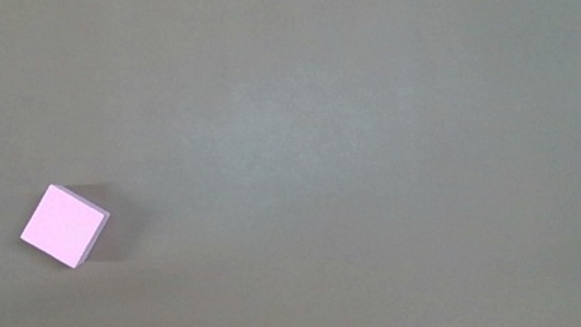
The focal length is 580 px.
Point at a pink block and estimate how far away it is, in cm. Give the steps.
Pixel: (65, 225)
Edges: (37, 209), (94, 242)
Span in pixels = √((94 - 37)² + (242 - 209)²) = 66 px
Physical span ≈ 6.3 cm
Depth = focal length · physical span / span in pixels = 580 · 6.3 / 66 = 55.4 cm
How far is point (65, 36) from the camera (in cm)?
62.0
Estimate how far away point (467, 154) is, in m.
0.634
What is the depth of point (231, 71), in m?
0.626
